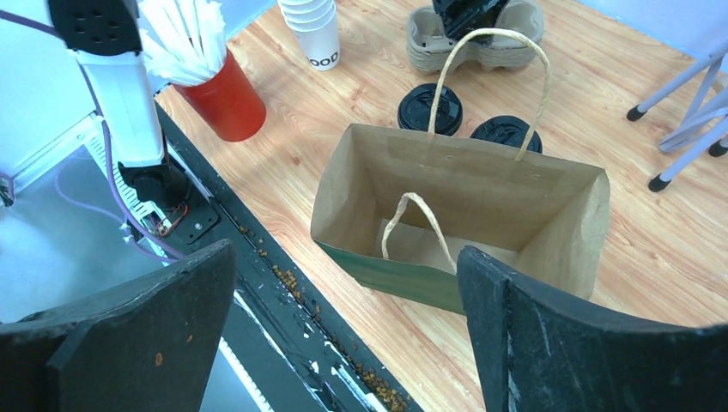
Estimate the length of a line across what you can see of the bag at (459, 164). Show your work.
True size ≈ 22.1 cm
Edges: (343, 136), (608, 202)
Size in the image = √((608 - 343)² + (202 - 136)²) = 273 px
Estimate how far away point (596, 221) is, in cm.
28.0
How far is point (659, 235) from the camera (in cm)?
51.0
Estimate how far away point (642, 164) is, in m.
0.55
